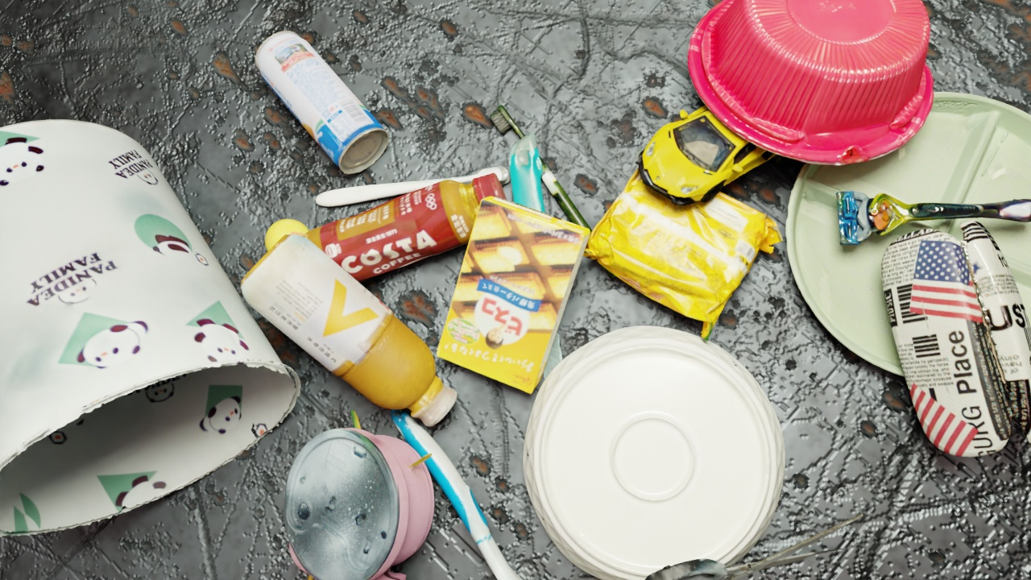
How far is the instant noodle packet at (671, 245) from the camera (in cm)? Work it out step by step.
Edge pixels: (618, 196), (741, 282)
Actual size parallel to the image plane ≈ 12.1 cm
Size in the image = √((741 − 618)² + (282 − 196)²) = 150 px
Focal length ≈ 740 px
Depth = focal length × actual size / size in the image = 740 × 12.1 / 150 = 59.7 cm
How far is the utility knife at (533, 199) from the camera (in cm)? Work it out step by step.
Edge pixels: (522, 136), (547, 374)
Actual size parallel to the image plane ≈ 20.2 cm
Size in the image = √((547 − 522)² + (374 − 136)²) = 239 px
Depth = focal length × actual size / size in the image = 740 × 20.2 / 239 = 62.5 cm
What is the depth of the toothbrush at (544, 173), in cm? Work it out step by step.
Edge pixels: (499, 105), (575, 224)
Actual size parallel to the image plane ≈ 12.1 cm
Size in the image = √((575 − 499)² + (224 − 105)²) = 141 px
Depth = focal length × actual size / size in the image = 740 × 12.1 / 141 = 63.5 cm
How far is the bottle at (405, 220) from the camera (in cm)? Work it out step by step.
Edge pixels: (329, 256), (505, 193)
Actual size parallel to the image plane ≈ 15.9 cm
Size in the image = √((505 − 329)² + (256 − 193)²) = 187 px
Depth = focal length × actual size / size in the image = 740 × 15.9 / 187 = 62.9 cm
